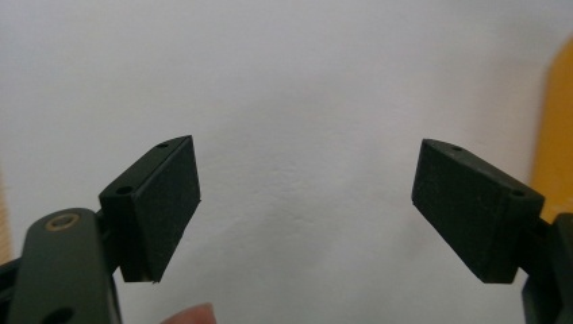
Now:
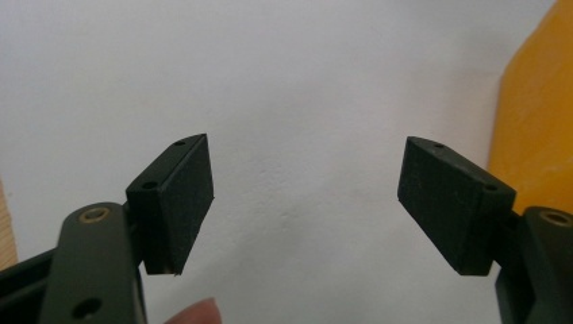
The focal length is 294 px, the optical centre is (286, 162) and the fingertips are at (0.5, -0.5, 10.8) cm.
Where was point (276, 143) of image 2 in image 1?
[290, 139]
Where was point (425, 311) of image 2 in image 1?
out of view
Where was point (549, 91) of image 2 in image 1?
out of view
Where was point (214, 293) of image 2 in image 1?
[210, 299]
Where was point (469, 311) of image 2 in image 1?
out of view
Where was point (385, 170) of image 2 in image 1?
[412, 172]
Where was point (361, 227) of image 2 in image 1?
[384, 234]
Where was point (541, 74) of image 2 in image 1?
out of view
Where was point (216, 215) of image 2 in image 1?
[223, 216]
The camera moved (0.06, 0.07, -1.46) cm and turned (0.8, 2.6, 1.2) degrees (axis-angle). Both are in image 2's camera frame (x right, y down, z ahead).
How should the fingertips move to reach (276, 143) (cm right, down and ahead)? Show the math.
Same point in image 1: (290, 139)
Lens distortion: small
Without the rotation = (290, 139) rotated by (-0.8, -2.6, -1.2) degrees = (276, 143)
Shift in x = 276 - 276 = 0 px, too small to triangulate
Estimated depth: about 16.5 cm
Right of the camera = (x - centre x) * depth / focal length = (276 - 286) * 16.5 / 294 = -0.6 cm
Down from the camera = (y - centre y) * depth / focal length = (143 - 162) * 16.5 / 294 = -1.1 cm
Offset = (right, down, depth) - fingertips = (-0.6, -1.1, 16.5) - (0.5, -0.5, 10.8) = (-1.1, -0.6, 5.7) cm
If I closed now, would that point be between the fingertips? no
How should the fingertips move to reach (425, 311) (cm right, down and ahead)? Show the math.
Same point in image 1: out of view, so can't triangulate
Estimated depth: about 12.2 cm
Right of the camera = (x - centre x) * depth / focal length = (425 - 286) * 12.2 / 294 = 5.8 cm
Down from the camera = (y - centre y) * depth / focal length = (311 - 162) * 12.2 / 294 = 6.2 cm
Offset = (right, down, depth) - fingertips = (5.8, 6.2, 12.2) - (0.5, -0.5, 10.8) = (5.3, 6.7, 1.4) cm
If I closed now, would that point be between the fingertips? no
